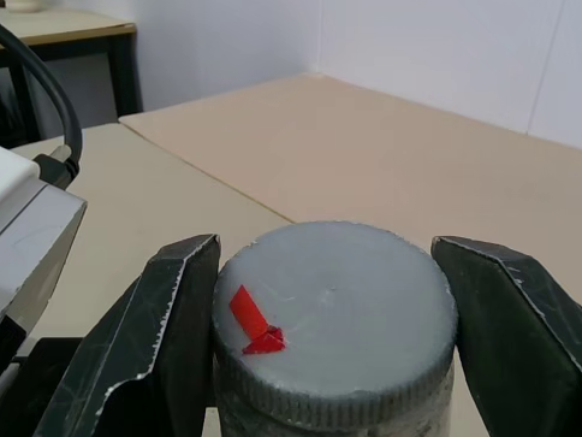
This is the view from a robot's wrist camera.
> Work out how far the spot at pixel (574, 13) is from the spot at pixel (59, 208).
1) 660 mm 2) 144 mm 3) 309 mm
1
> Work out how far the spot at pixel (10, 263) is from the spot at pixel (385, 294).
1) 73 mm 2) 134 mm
1
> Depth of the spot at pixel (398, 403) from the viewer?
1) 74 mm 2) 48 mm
1
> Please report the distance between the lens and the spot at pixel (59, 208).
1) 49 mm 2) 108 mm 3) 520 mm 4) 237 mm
2
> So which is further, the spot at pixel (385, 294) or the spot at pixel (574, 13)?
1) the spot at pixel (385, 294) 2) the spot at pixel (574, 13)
2
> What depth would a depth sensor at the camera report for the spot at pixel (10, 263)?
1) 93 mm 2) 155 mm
1
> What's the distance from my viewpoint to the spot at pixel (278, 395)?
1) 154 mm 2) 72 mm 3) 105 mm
2
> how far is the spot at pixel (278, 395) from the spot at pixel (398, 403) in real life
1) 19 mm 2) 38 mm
1
